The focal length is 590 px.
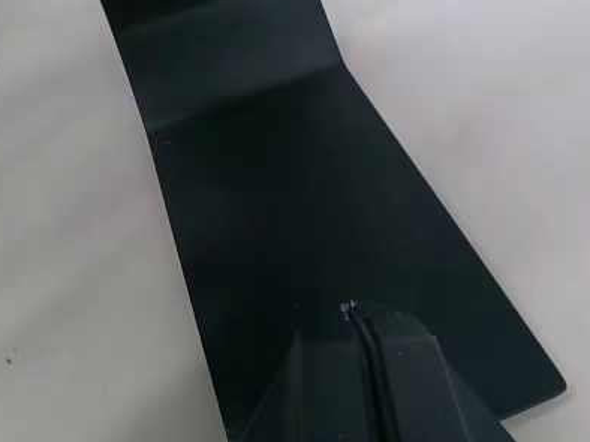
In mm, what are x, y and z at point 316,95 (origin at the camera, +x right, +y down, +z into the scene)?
(6, -33, 156)

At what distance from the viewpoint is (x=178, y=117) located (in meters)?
0.154

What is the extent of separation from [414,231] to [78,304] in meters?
0.075

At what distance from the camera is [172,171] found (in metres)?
0.144

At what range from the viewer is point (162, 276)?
128 mm

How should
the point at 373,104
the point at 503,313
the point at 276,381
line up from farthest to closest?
the point at 373,104 > the point at 503,313 > the point at 276,381

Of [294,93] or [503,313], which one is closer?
[503,313]

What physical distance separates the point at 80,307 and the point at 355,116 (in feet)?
0.265

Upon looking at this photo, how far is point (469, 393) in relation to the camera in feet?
0.229

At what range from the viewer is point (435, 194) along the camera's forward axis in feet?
0.436

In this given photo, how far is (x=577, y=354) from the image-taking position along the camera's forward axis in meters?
0.106

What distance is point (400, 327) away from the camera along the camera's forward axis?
0.078 m

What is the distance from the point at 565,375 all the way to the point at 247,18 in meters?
0.117

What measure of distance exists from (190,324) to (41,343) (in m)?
0.034

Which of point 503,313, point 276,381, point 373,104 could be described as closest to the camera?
point 276,381

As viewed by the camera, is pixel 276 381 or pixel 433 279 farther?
pixel 433 279

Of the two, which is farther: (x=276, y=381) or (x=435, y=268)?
(x=435, y=268)

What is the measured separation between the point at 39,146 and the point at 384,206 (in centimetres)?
9.8

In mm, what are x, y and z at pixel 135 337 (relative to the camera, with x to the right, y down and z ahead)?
(-33, 24, 120)

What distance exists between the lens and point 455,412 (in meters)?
0.065

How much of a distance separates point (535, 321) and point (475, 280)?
0.044ft

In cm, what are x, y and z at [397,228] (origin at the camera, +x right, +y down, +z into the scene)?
(2.2, 0.2, 12.6)

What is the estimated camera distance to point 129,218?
0.460ft
